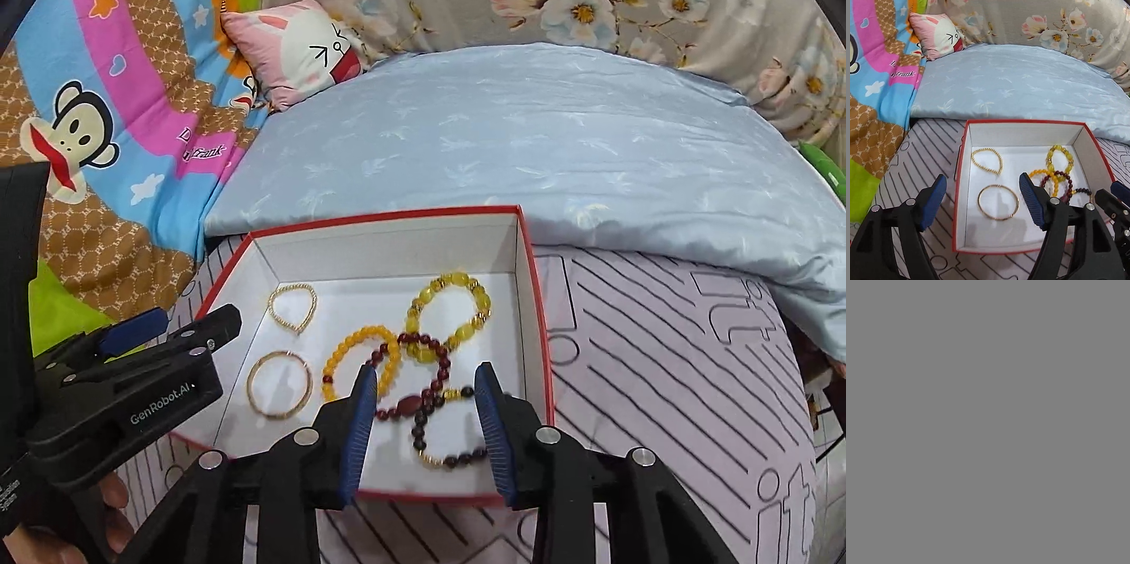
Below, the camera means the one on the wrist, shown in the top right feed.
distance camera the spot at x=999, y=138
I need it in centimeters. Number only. 23.3
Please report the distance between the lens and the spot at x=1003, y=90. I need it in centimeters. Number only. 32.6
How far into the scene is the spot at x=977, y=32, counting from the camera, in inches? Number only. 27.7
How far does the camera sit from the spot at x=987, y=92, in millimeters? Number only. 318
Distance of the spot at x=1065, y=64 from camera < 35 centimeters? no
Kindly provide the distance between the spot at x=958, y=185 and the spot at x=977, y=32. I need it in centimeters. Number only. 99.3
